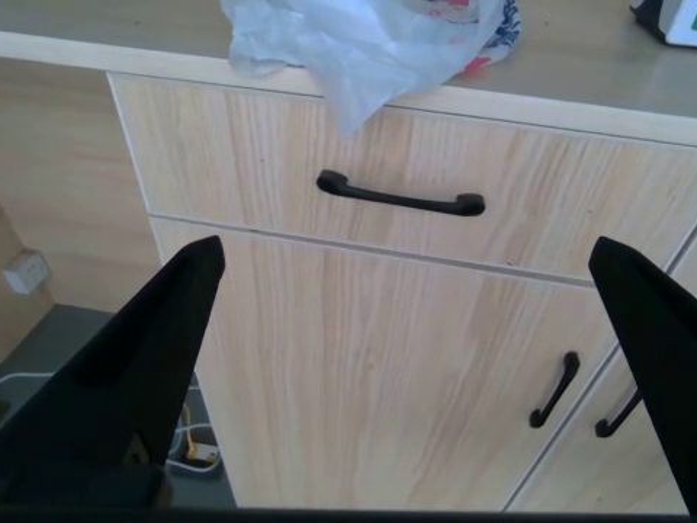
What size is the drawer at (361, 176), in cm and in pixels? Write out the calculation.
True size ~ 43.3 cm
Endpoints: (131, 145), (696, 221)
Size in the image = sqrt((696 - 131)**2 + (221 - 145)**2) = 570 px
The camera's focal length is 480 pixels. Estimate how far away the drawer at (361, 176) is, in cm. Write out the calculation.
Depth = focal length * true size / size in the image = 480 * 43.3 / 570 = 36.5 cm
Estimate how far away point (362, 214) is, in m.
0.387
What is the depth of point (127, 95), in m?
0.347
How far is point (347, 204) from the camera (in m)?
0.382
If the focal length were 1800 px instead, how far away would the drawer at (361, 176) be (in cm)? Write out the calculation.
Depth = focal length * true size / size in the image = 1800 * 43.3 / 570 = 136.7 cm
